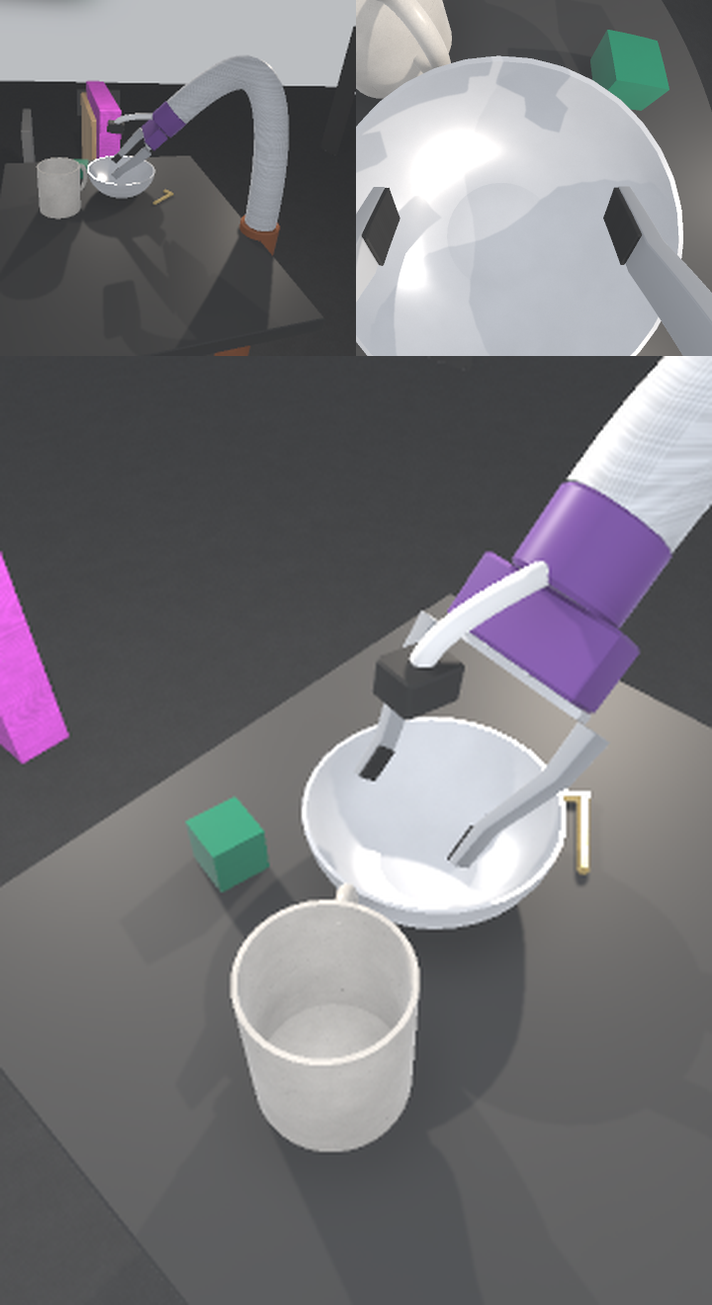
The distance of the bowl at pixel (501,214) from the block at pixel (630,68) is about 5 inches.
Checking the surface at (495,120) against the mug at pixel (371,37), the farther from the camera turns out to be the surface at (495,120).
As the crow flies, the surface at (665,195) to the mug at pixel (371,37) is 6 inches.
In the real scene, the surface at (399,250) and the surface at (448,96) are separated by 4 inches, point to point.
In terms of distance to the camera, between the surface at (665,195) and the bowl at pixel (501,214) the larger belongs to the bowl at pixel (501,214).
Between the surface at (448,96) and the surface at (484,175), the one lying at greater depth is the surface at (484,175).
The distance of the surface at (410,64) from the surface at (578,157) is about 5 inches.
